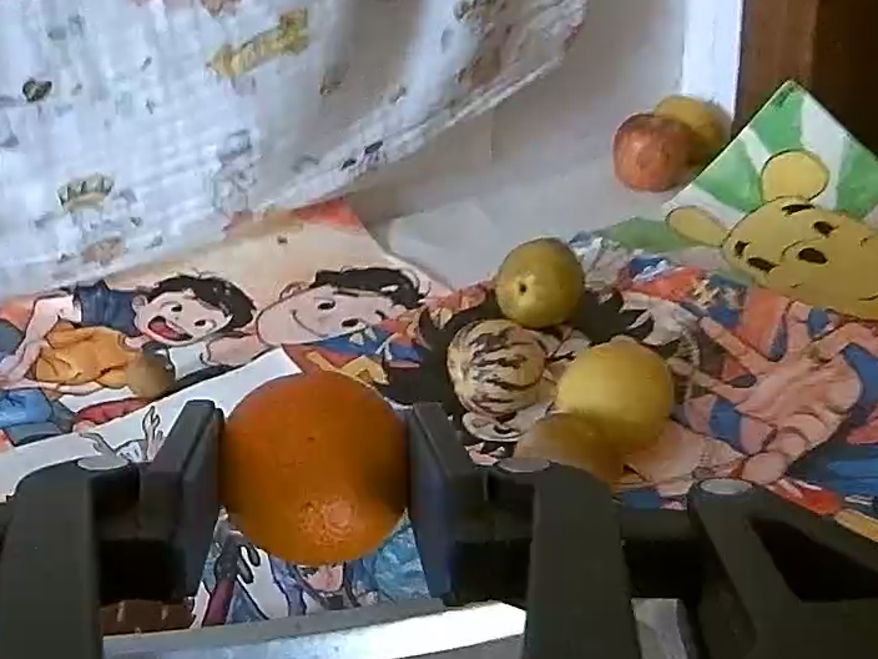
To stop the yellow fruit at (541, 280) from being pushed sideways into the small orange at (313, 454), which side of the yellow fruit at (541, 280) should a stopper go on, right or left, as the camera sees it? Left.
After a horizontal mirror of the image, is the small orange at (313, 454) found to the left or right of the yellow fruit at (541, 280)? Right.
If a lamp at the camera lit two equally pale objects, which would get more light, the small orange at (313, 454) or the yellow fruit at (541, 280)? The small orange.
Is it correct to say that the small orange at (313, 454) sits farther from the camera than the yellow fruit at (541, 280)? No.
